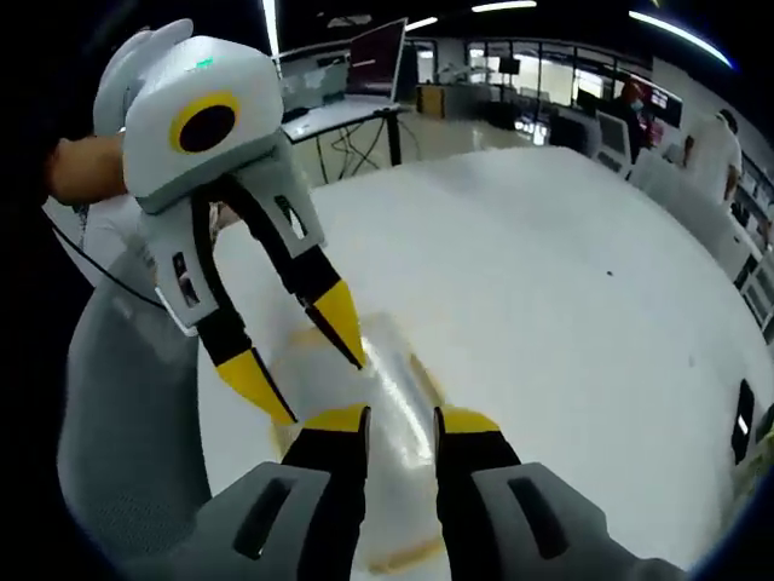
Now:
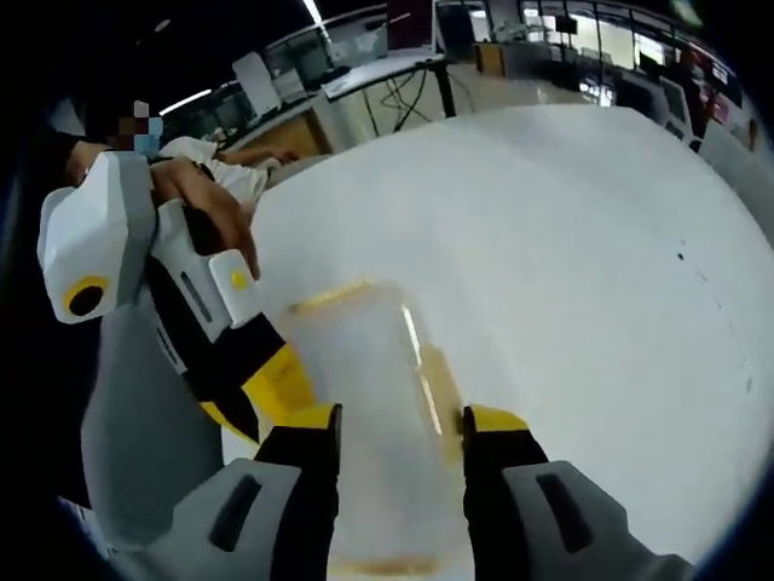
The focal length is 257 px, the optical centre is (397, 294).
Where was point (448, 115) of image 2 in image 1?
[394, 162]
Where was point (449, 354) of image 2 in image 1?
[433, 370]
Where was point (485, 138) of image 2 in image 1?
[436, 184]
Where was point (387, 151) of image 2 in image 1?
[347, 196]
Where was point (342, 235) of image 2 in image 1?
hidden
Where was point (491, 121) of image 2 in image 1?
[440, 167]
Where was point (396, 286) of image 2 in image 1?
[376, 318]
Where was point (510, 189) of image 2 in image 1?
[464, 230]
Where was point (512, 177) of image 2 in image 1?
[464, 219]
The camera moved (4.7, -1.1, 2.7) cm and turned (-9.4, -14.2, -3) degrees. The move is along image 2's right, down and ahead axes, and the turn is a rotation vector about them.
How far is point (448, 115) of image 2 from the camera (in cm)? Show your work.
Same point in image 1: (394, 162)
Lens distortion: too large to triangulate
Depth by eye ≈ 63.5 cm
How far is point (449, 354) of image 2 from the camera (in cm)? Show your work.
Same point in image 1: (433, 370)
Lens distortion: small
Corrected for the turn = (433, 370) rotated by (9.4, 14.2, 3) degrees = (496, 333)
Disparity in x = 496 − 449 = 47 px
Pixels from centre = 496 − 397 = 99 px
Depth = (focal length × move right − pixels from centre × move ahead) / disparity = (257 × 4.7 − 99 × 2.7) / 47 = (1207.9 − 267.3) / 47 = 940.6 / 47 = 20.0 cm
